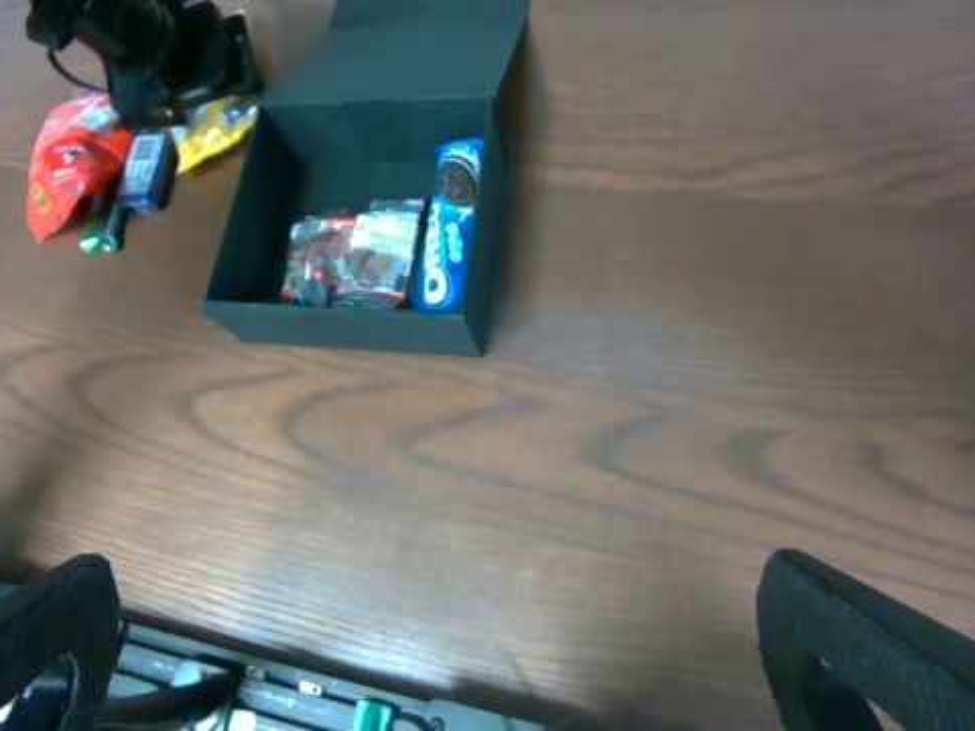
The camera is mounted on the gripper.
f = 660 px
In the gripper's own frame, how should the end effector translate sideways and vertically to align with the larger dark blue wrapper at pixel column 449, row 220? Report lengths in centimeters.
It's 1.3 centimeters to the right and 3.7 centimeters down in the gripper's frame.
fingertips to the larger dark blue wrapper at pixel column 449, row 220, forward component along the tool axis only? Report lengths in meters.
0.424 meters along the approach axis.
